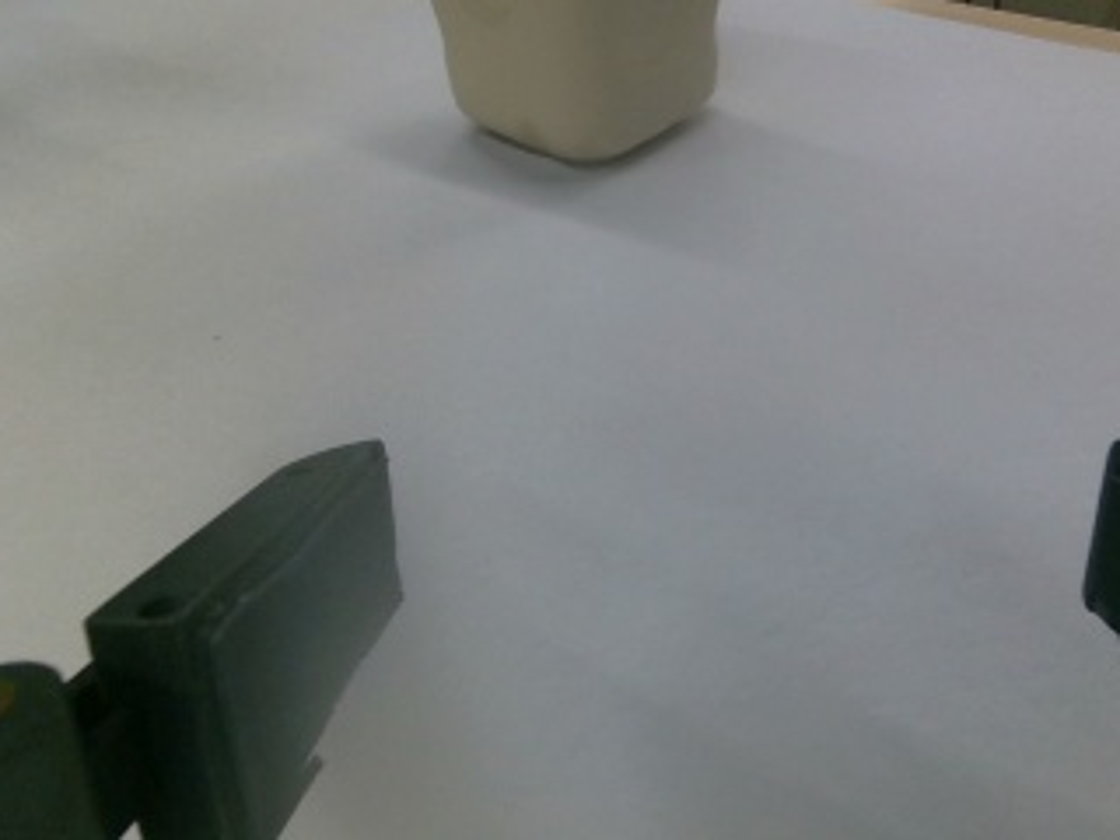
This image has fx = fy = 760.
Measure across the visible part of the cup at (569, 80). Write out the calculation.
True span ~ 9.5 cm
Endpoints: (449, 80), (715, 80)
Apparent span = 715 - 449 = 266 px
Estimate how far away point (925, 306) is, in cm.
20.8
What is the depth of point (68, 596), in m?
0.145
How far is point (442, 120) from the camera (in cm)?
29.5
